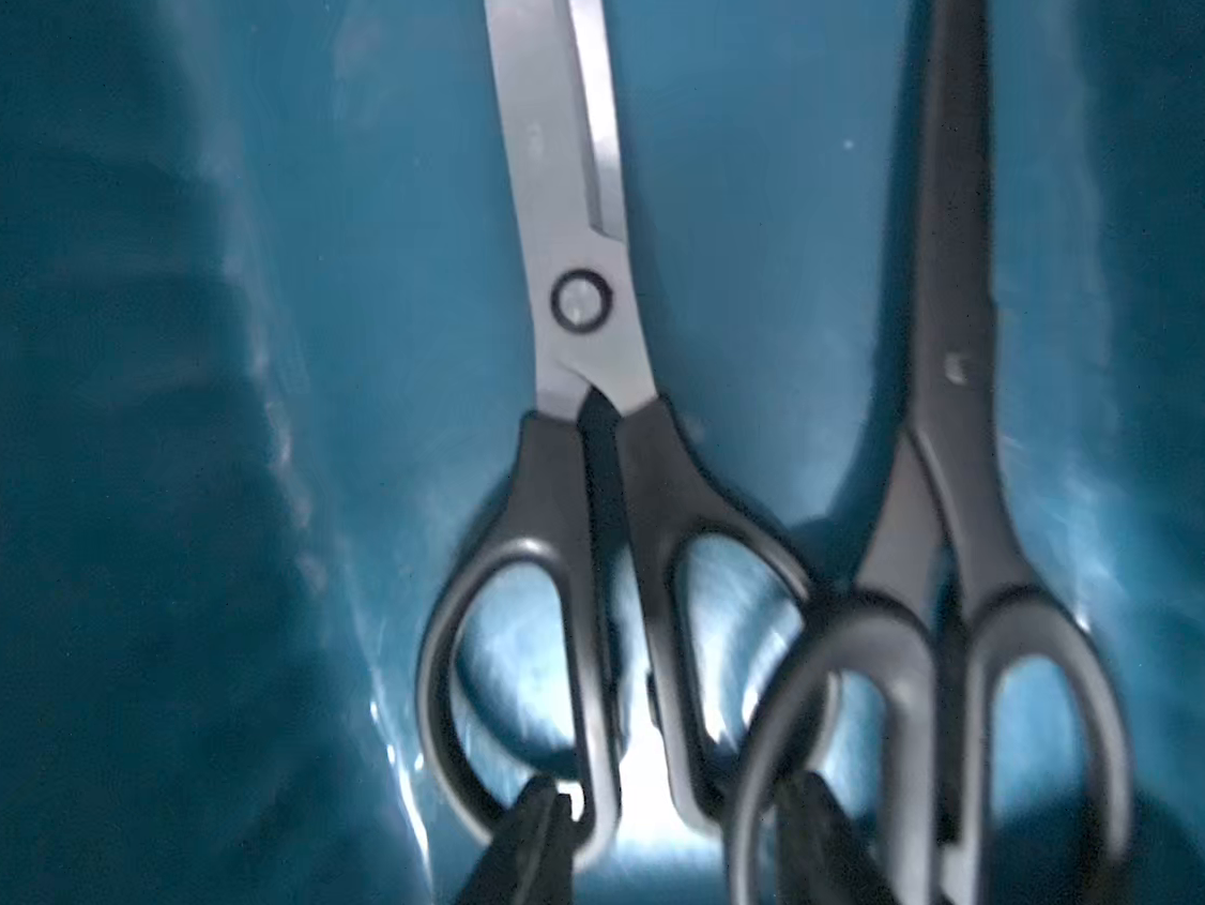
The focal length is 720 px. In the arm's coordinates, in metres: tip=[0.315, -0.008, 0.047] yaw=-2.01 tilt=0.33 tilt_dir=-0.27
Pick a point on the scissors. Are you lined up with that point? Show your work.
Scissors: at (944, 496)
Spot straight below the gripper: (641, 692)
Gap right in the picture ≈ 0.047 m
Gap up in the picture ≈ 0.036 m
Picture right, in the arm's axes = (cos(yaw), sin(yaw)) = (cos(-2.01), sin(-2.01)) = (-0.425, -0.905)
Picture up, in the arm's axes = (-sin(yaw), cos(yaw)) = (0.905, -0.425)
Move = gap right × picture right + gap up × picture up = 0.047 × (-0.425, -0.905) + 0.036 × (0.905, -0.425) = (0.013, -0.058) m
Target = tip + move = (0.315, -0.008) + (0.013, -0.058) = (0.328, -0.066) m
Length of the move = √(0.013² + (-0.058)²) = 0.059 m
Lined up (within 0.02 m)? 0.059 ≥ 0.02, so no
